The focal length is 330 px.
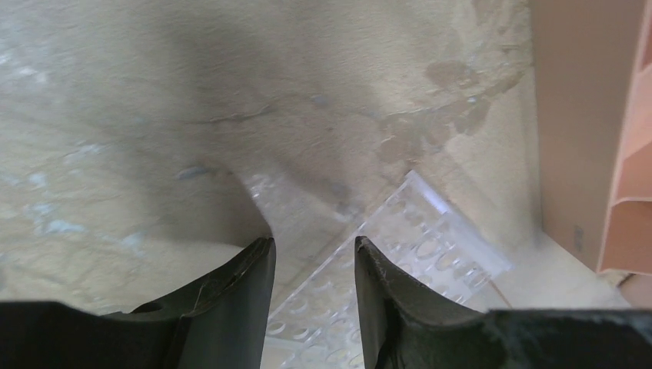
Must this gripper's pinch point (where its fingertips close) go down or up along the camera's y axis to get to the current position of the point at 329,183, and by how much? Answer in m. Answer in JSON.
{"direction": "up", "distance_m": 0.027}

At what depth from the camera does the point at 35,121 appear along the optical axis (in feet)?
0.30

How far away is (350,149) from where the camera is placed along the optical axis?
13.8cm

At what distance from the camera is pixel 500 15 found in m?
0.13

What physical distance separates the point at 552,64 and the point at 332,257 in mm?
133

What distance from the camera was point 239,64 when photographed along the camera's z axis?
10.3 cm

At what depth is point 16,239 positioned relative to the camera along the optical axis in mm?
109

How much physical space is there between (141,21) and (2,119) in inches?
1.84

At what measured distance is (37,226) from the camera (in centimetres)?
10.9

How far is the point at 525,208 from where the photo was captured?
217 millimetres

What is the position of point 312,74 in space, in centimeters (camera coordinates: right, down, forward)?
(-0.6, -3.9, 11.4)

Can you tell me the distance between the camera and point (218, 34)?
0.10 meters

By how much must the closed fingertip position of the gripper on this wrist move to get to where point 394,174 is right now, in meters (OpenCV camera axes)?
(0.037, -0.031, 0.007)

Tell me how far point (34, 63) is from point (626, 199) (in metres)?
0.24

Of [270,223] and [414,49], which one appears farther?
[270,223]

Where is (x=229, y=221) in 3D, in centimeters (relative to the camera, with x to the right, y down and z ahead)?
(-4.2, 1.4, 13.6)

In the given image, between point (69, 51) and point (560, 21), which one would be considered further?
point (560, 21)

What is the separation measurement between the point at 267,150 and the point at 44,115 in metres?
0.07

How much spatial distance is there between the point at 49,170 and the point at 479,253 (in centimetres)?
23.5

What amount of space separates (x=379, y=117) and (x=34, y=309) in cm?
11.9

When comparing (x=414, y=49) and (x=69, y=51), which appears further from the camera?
(x=414, y=49)

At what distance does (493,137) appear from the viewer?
6.54 inches

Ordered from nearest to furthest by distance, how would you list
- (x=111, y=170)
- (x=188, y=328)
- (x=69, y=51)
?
(x=188, y=328) → (x=69, y=51) → (x=111, y=170)

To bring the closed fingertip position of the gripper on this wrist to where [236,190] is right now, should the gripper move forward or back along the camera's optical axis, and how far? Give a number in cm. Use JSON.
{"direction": "back", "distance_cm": 1.9}

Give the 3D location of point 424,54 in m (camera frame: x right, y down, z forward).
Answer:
(0.036, -0.051, 0.125)

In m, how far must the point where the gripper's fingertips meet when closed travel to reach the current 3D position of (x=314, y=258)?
0.02

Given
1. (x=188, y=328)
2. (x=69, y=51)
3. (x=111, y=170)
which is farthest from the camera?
(x=111, y=170)
